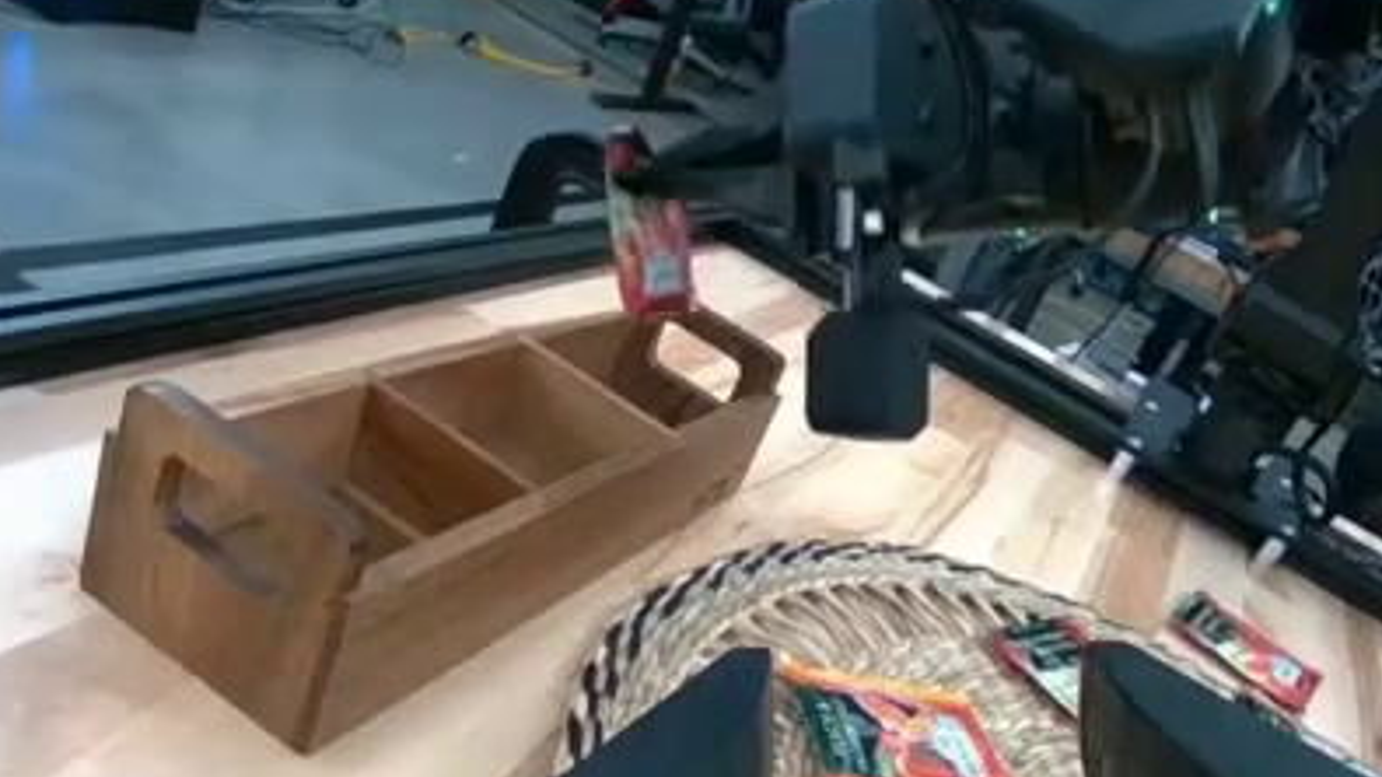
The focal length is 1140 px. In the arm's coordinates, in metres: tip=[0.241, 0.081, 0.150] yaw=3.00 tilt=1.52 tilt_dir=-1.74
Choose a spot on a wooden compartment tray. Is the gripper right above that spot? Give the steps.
Wooden compartment tray: at (411, 495)
Going straight down, the gripper lands: below the picture
Offset right in the picture ≈ -0.097 m
Offset up in the picture ≈ 0.232 m
Picture right, in the arm's axes = (cos(yaw), sin(yaw)) = (cos(3.00), sin(3.00)) = (-0.990, 0.141)
Picture up, in the arm's axes = (-sin(yaw), cos(yaw)) = (-0.141, -0.990)
Move = offset right × picture right + offset up × picture up = -0.097 × (-0.990, 0.141) + 0.232 × (-0.141, -0.990) = (0.063, -0.243) m
Goal = tip + move = (0.241, 0.081) + (0.063, -0.243) = (0.304, -0.162) m
Length of the move = √(0.063² + (-0.243)²) = 0.251 m
Lined up (within 0.02 m)? 0.251 ≥ 0.02, so no
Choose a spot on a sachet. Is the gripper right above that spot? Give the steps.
Sachet: at (645, 243)
Going straight down, the gripper lands: below the picture
Offset right in the picture ≈ -0.064 m
Offset up in the picture ≈ 0.317 m
Picture right, in the arm's axes = (cos(yaw), sin(yaw)) = (cos(3.00), sin(3.00)) = (-0.990, 0.141)
Picture up, in the arm's axes = (-sin(yaw), cos(yaw)) = (-0.141, -0.990)
Move = offset right × picture right + offset up × picture up = -0.064 × (-0.990, 0.141) + 0.317 × (-0.141, -0.990) = (0.019, -0.323) m
Goal = tip + move = (0.241, 0.081) + (0.019, -0.323) = (0.260, -0.242) m
Length of the move = √(0.019² + (-0.323)²) = 0.324 m
Lined up (within 0.02 m)? 0.324 ≥ 0.02, so no
